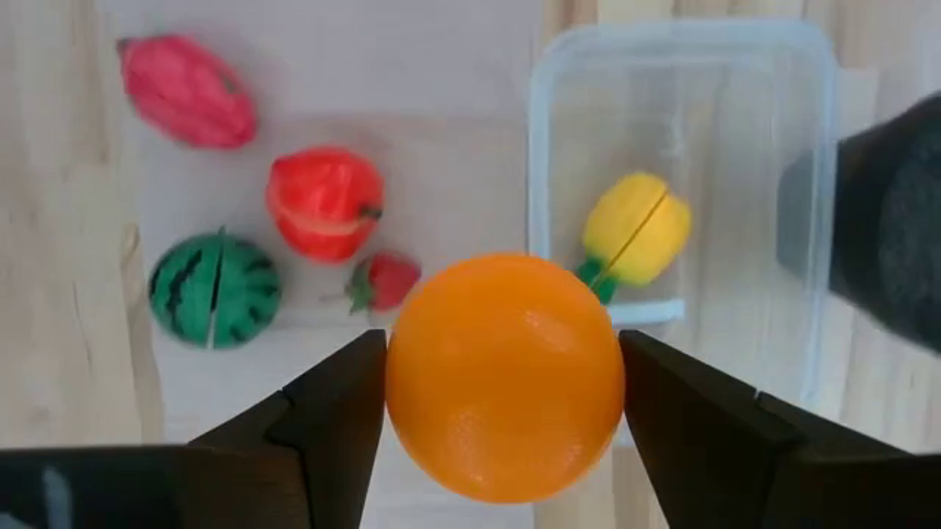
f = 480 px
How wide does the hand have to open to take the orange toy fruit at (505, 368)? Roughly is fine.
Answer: roughly 2 in
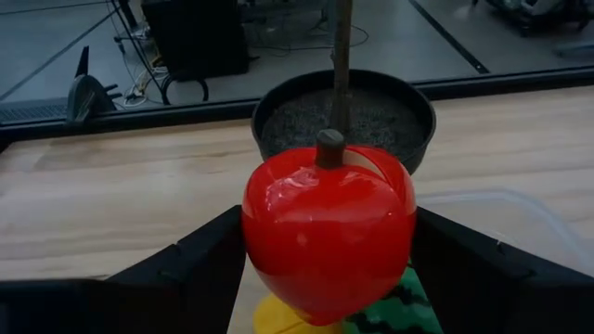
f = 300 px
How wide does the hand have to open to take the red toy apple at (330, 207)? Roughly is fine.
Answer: roughly 2 in
